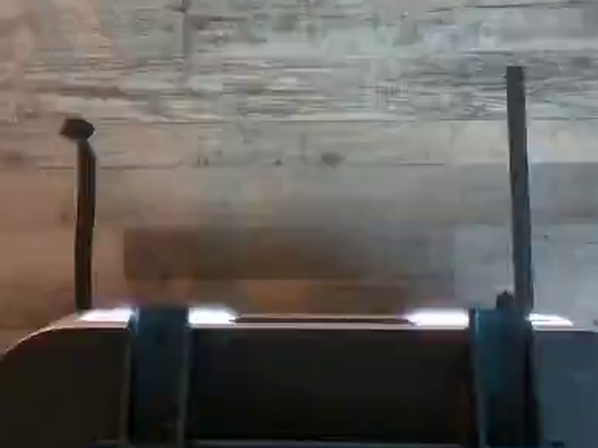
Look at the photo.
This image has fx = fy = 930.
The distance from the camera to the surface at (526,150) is 99.2 cm.
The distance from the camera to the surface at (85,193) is 98.6 cm.
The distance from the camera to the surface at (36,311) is 98.9 cm.
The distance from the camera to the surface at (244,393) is 64.5 cm.
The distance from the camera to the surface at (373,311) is 99.3 cm.
